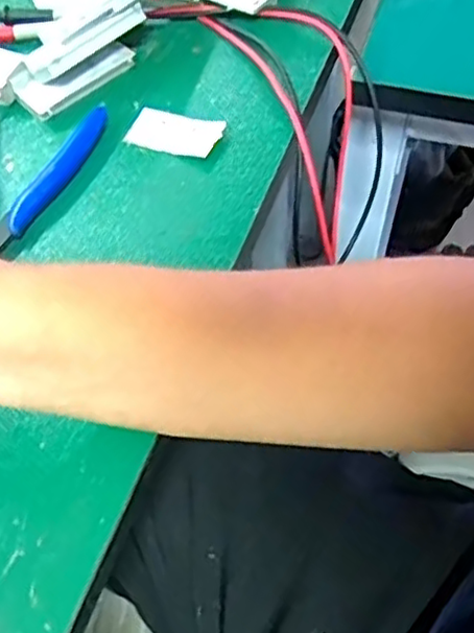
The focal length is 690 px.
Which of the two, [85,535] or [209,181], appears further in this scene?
[209,181]

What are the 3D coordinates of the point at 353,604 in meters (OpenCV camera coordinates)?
(0.070, 0.175, 0.426)

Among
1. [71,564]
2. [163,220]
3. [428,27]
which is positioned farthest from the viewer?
[428,27]

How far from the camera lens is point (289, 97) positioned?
0.386m

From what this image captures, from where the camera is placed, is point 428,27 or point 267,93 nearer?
point 267,93

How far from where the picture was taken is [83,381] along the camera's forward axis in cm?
24.7

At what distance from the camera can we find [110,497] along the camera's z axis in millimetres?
280

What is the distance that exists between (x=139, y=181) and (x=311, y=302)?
141mm

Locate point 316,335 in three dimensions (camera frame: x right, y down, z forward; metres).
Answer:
(0.031, 0.007, 0.270)

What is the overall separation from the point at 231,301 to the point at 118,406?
0.191ft

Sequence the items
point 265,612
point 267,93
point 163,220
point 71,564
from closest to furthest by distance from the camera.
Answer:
point 71,564
point 163,220
point 267,93
point 265,612

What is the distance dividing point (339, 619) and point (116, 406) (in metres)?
0.247

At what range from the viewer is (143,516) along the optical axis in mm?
507

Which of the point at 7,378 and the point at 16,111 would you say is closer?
the point at 7,378

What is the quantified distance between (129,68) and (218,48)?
57mm

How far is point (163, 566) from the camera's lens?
0.496m

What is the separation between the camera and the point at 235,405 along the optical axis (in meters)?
0.271

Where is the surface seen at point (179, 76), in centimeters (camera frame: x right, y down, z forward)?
(-3.5, -14.4, 41.5)

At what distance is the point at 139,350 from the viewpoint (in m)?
0.248

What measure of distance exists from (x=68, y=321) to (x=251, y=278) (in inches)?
3.11

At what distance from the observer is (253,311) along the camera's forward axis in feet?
0.870

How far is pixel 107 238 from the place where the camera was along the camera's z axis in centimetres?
35.1

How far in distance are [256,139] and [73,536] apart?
0.740 ft
